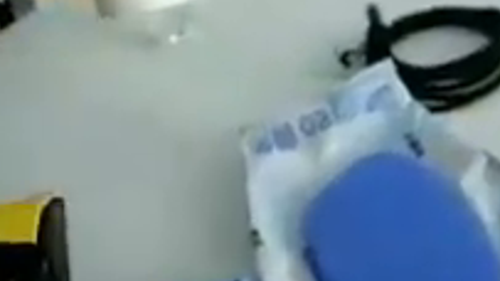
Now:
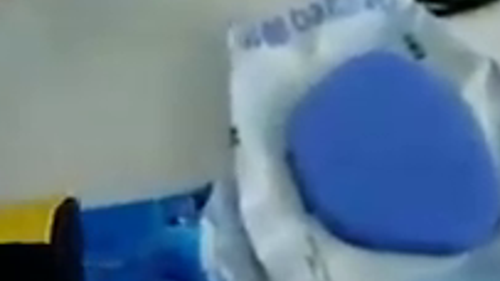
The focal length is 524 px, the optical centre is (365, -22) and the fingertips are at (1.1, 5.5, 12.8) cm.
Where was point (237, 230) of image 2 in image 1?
out of view
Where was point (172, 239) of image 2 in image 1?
out of view
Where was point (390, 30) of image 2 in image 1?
[392, 131]
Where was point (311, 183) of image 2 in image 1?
[329, 275]
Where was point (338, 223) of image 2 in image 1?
out of view
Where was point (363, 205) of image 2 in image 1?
out of view
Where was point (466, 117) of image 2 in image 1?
[466, 206]
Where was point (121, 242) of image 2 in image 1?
out of view
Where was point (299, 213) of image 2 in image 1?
out of view
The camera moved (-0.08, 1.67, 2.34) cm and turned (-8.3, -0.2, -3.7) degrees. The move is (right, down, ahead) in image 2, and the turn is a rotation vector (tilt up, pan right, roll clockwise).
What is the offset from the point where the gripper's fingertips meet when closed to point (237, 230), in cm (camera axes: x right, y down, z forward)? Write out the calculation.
Match in image 1: out of view, so can't triangulate
Depth by eye ≈ 17.5 cm
Right of the camera ≈ -4.8 cm
Down from the camera ≈ 9.4 cm
Offset = (right, down, depth) − fingertips = (-4.8, 9.4, 17.5) − (1.1, 5.5, 12.8) = (-5.9, 3.9, 4.7) cm
Between the fingers? no
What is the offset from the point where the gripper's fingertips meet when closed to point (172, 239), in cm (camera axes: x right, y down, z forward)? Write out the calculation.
Match in image 1: out of view, so can't triangulate
Depth by eye ≈ 14.1 cm
Right of the camera ≈ -6.0 cm
Down from the camera ≈ 8.2 cm
Offset = (right, down, depth) − fingertips = (-6.0, 8.2, 14.1) − (1.1, 5.5, 12.8) = (-7.1, 2.7, 1.3) cm
Between the fingers? no
